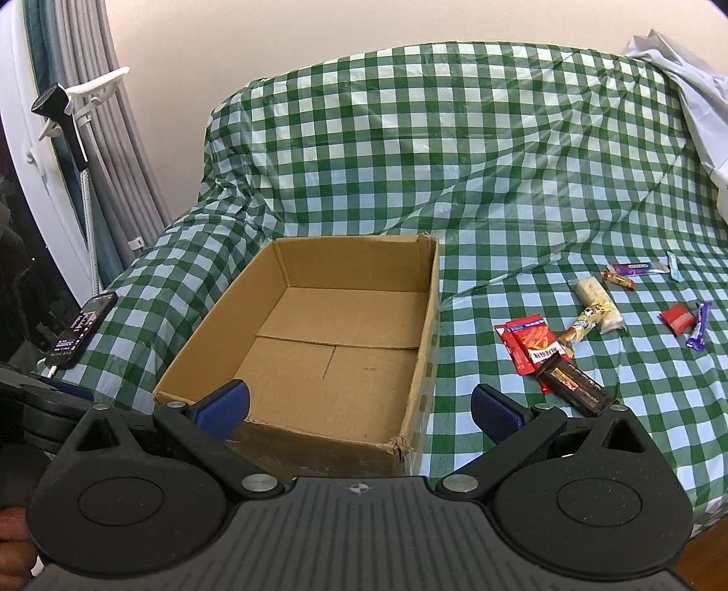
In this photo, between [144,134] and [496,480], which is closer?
[496,480]

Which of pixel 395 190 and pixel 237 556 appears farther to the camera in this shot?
pixel 395 190

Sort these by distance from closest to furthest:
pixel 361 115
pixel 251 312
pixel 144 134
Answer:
pixel 251 312, pixel 361 115, pixel 144 134

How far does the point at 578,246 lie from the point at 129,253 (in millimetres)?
1132

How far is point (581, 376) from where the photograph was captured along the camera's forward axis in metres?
0.363

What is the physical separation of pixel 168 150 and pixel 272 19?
53.6 cm

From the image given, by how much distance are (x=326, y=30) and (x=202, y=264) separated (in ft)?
2.098

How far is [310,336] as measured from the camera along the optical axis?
50.6 centimetres

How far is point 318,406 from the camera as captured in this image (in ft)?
1.320

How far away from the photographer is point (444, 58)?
1.842ft

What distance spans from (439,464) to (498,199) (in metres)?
0.493

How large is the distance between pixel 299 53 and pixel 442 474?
3.031ft

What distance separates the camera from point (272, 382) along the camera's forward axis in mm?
443

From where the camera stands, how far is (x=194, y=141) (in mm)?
876

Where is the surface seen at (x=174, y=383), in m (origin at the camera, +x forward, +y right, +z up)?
(0.346, -0.218, -0.094)

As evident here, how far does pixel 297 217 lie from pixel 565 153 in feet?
1.979

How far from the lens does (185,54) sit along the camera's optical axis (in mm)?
699

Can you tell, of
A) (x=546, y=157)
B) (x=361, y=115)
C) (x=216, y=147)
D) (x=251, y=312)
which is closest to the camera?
(x=251, y=312)

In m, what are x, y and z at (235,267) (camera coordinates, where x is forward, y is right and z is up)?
(0.654, -0.256, 0.073)

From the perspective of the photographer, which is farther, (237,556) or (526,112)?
(526,112)

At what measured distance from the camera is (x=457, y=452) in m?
0.348

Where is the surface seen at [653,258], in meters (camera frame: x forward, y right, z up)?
(0.523, 0.623, 0.095)

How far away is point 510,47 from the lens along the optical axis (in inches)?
20.62
